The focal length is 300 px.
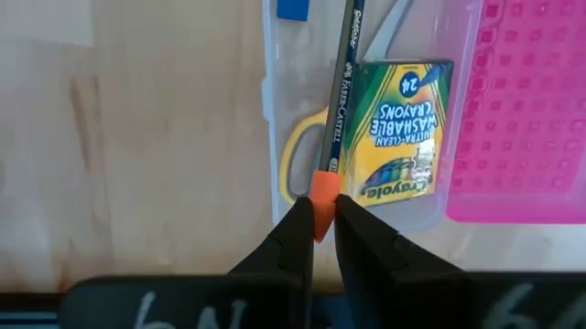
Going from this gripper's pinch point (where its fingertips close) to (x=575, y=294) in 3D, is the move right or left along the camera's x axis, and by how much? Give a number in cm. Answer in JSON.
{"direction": "right", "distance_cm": 2.2}

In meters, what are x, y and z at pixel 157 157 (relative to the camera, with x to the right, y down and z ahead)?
(-0.100, -0.006, 0.220)

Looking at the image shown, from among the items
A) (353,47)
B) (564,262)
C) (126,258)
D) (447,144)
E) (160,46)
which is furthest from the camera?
(564,262)

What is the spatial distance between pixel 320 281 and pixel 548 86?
0.253 meters

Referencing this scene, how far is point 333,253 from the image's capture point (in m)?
0.270

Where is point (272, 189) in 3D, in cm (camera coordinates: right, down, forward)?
(-1.5, 2.0, 24.0)

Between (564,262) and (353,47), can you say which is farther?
(564,262)

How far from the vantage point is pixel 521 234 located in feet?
0.946

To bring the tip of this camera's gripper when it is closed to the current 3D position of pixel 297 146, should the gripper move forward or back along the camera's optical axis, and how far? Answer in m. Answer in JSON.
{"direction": "forward", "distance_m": 0.121}

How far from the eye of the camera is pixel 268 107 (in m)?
0.217

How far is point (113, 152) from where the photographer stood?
0.215 m

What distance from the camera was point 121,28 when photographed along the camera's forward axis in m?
0.188

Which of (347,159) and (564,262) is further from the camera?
(564,262)

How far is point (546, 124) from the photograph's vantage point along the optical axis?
0.809ft

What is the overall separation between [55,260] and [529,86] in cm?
40.9

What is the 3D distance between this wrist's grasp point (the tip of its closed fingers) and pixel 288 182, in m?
0.131

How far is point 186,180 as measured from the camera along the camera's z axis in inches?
9.02

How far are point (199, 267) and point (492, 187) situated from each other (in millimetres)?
270

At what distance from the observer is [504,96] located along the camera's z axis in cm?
23.3

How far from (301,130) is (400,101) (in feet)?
0.242

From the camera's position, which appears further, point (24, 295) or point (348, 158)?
point (24, 295)

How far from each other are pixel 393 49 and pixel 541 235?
24.7cm

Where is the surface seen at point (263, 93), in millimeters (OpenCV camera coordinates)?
(-20, -51, 213)

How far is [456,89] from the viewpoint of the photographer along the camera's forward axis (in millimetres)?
224

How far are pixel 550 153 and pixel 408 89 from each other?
0.174 m

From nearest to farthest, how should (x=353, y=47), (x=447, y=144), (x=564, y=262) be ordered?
(x=353, y=47)
(x=447, y=144)
(x=564, y=262)

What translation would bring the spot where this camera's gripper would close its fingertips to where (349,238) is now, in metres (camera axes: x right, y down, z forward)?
(0.006, 0.002, -0.026)
